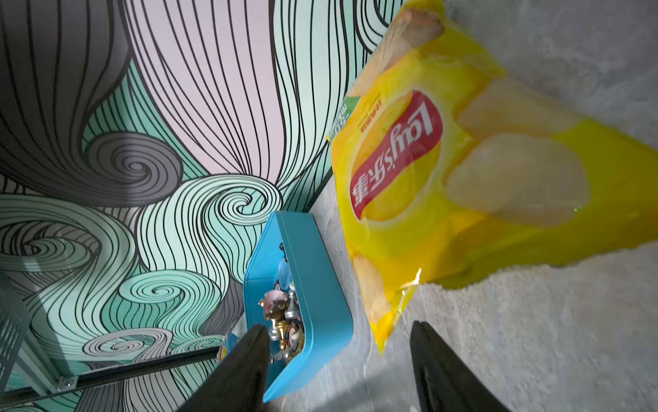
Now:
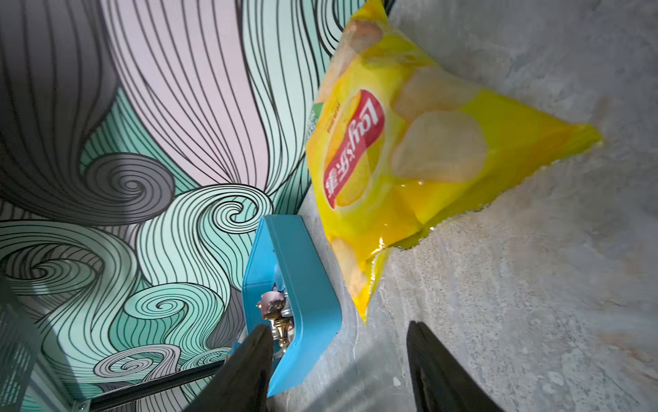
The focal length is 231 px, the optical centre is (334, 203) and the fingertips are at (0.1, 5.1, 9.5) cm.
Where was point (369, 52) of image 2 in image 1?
[427, 47]
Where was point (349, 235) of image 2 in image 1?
[378, 256]
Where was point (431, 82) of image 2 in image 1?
[514, 98]
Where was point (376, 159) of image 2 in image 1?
[426, 175]
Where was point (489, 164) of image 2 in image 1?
[590, 214]
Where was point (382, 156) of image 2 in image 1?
[434, 173]
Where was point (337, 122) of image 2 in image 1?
[375, 122]
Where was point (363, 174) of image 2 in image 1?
[405, 190]
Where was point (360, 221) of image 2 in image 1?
[395, 244]
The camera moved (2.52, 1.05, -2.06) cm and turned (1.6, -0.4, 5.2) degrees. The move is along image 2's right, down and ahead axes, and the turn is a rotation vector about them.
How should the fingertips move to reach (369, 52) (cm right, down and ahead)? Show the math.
In image 1: (427, 47)
Lens distortion: small
Without the rotation = (427, 47) rotated by (-1.6, 0.4, -5.2) degrees = (413, 48)
Shift in x = 413 - 369 = 44 px
Pixels from centre = 413 - 334 = 79 px
Depth = (focal length * move right - pixels from centre * move ahead) / shift = (231 * 2.52 - 79 * (-2.06)) / 44 = (582.12 - (-162.74)) / 44 = 744.86 / 44 = 16.9 cm
Right of the camera ~ 2.6 cm
Down from the camera ~ -10.3 cm
From the fingertips = (right, down, depth) - fingertips = (2.6, -10.3, 16.9) - (0.1, 5.1, 9.5) = (2.5, -15.4, 7.4) cm
Would the fingertips close on that exact spot? no
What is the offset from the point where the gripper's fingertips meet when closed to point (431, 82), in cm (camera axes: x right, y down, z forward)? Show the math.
In image 1: (514, 98)
Lens distortion: small
Without the rotation = (514, 98) rotated by (-1.6, 0.4, -5.2) degrees = (504, 89)
Shift in x = 504 - 431 = 73 px
Pixels from centre = 504 - 334 = 170 px
Depth = (focal length * move right - pixels from centre * move ahead) / shift = (231 * 2.52 - 170 * (-2.06)) / 73 = (582.12 - (-350.2)) / 73 = 932.32 / 73 = 12.8 cm
Right of the camera ~ 5.4 cm
Down from the camera ~ -6.3 cm
From the fingertips = (right, down, depth) - fingertips = (5.4, -6.3, 12.8) - (0.1, 5.1, 9.5) = (5.3, -11.4, 3.3) cm
Would the fingertips close on that exact spot? no
